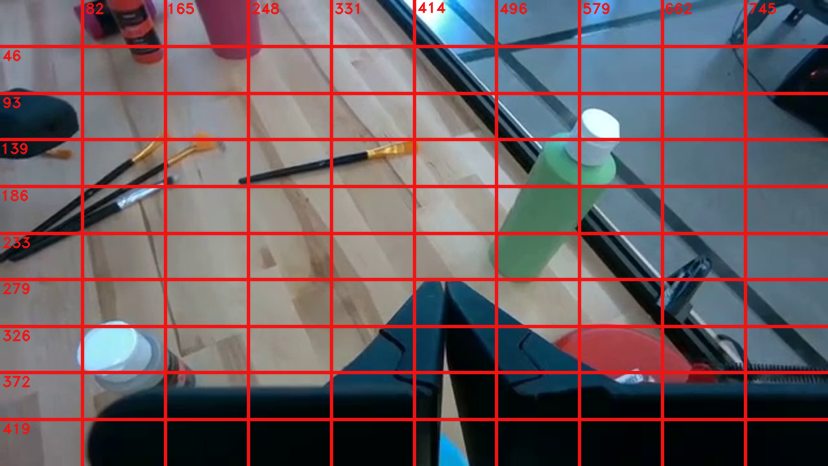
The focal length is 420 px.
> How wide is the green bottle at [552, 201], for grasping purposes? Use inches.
1.9
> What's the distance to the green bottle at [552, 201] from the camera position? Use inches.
11.3
